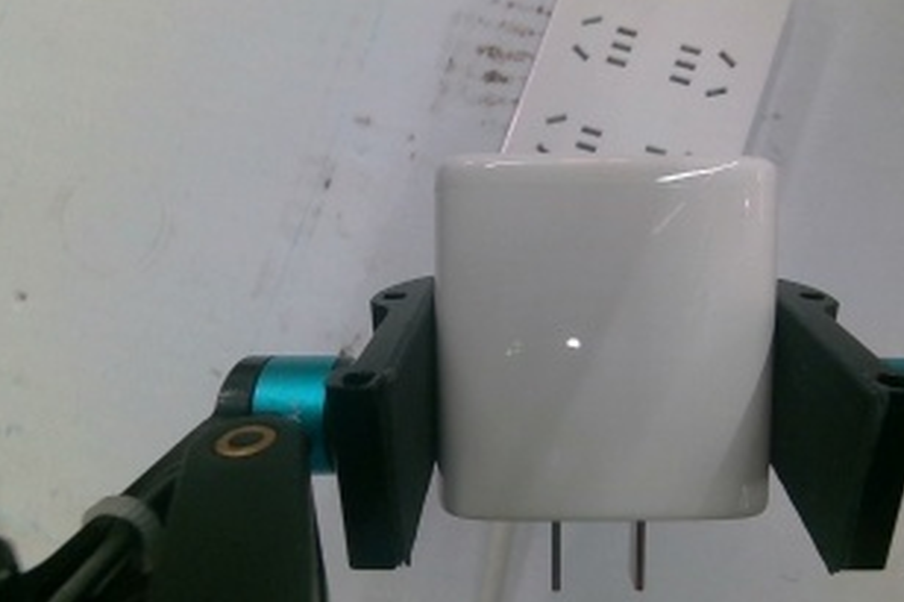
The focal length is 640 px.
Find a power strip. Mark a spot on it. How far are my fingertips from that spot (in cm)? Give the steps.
Where the fingertips would meet: pixel (594, 362), depth ≈ 11.4 cm
Power strip: pixel (650, 71), depth ≈ 24.2 cm
Ahead = object depth - fingertip depth = 24.2 - 11.4 = 12.8 cm
Right of the fingertips ≈ 3.2 cm
Down from the fingertips ≈ -10.2 cm
Distance = sqrt(ahead^2 + right^2 + down^2) = sqrt(12.8^2 + 3.2^2 + (-10.2)^2) = 16.7 cm
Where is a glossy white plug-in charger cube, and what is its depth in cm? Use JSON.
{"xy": [611, 447], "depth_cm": 8.9}
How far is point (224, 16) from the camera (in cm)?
29.1
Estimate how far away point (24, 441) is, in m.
0.276
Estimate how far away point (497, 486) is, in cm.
9.1
